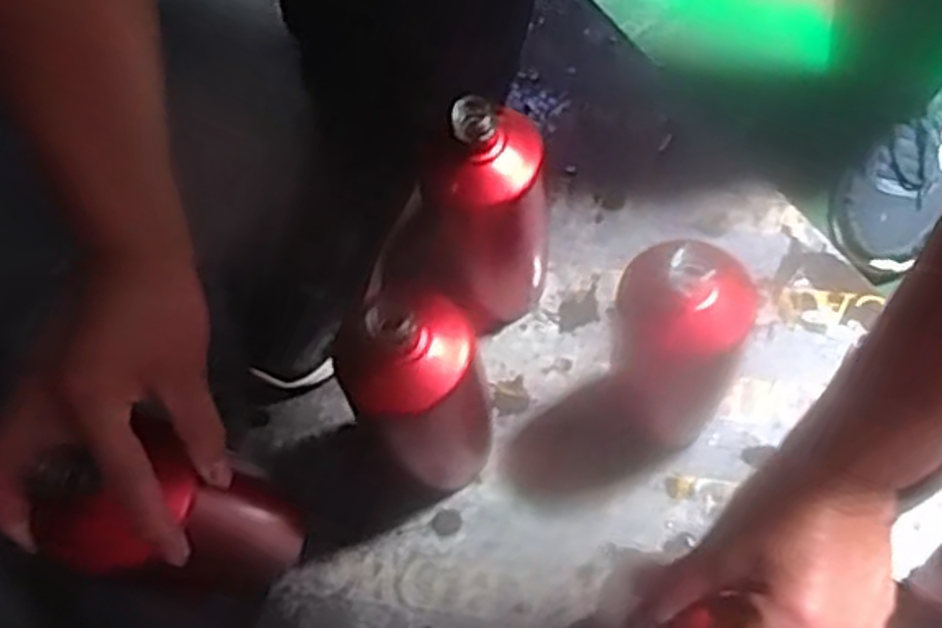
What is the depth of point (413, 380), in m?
0.565
